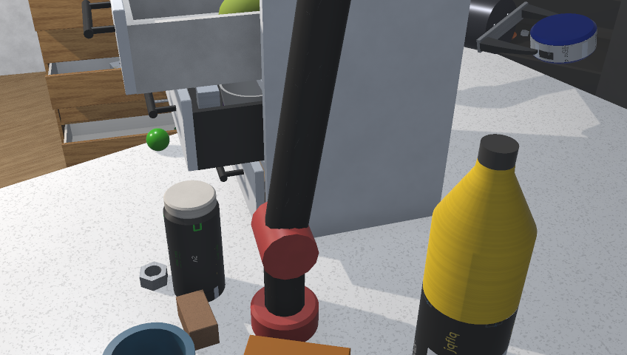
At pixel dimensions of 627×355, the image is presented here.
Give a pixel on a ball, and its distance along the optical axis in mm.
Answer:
(157, 139), 1075 mm

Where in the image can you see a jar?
(194,239)

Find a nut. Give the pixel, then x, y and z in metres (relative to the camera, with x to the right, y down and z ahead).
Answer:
(156, 272), at (-0.200, 0.121, 0.844)

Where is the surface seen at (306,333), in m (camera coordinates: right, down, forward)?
(-0.008, 0.175, 0.747)

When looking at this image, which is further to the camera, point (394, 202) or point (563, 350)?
point (394, 202)

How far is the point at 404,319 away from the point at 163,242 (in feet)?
1.123

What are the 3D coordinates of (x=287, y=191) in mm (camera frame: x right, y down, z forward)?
(-25, 14, 652)

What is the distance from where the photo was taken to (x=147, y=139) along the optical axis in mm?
1081

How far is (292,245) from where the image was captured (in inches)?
26.56

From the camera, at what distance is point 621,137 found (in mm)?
1161

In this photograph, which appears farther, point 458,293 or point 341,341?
point 341,341

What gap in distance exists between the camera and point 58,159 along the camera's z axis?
252.7 cm

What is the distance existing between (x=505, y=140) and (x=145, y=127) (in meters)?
2.348

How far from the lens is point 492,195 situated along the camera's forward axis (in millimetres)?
526

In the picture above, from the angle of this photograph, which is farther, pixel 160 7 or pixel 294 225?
pixel 160 7

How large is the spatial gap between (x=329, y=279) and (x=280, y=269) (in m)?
0.170

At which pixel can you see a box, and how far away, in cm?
(197, 319), 74.2 cm

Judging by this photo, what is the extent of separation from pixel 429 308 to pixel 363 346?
0.590 ft

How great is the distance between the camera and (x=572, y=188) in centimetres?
102.6

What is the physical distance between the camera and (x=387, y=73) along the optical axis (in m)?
0.808

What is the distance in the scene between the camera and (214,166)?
828 mm
